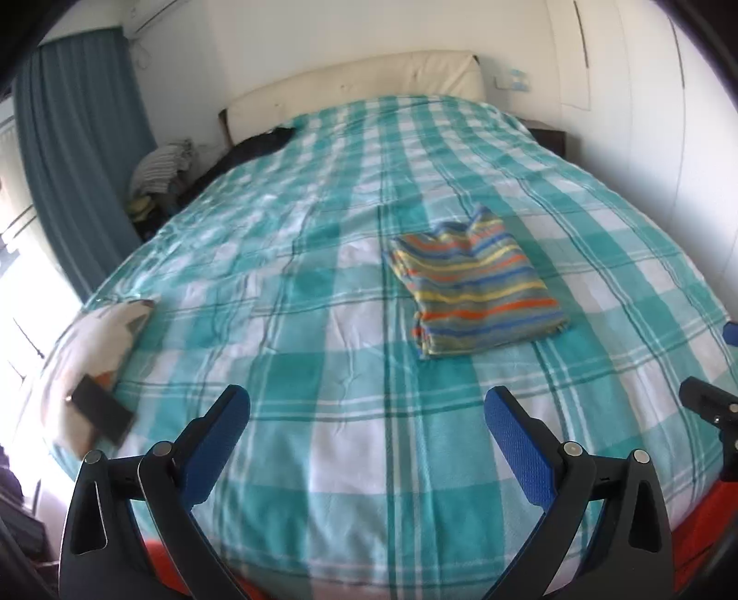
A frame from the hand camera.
Prompt: Could you tell me how far apart the teal checked bedspread near (323, 323) and the striped knit garment near (475, 282) really are?
Response: 210 millimetres

Prompt: Depth estimate for the striped knit garment near (475, 282), please.
Response: 354 millimetres

Prompt: Relative to the camera, is the cream headboard near (360, 79) nearer than the teal checked bedspread near (323, 323)? True or false?
Response: false

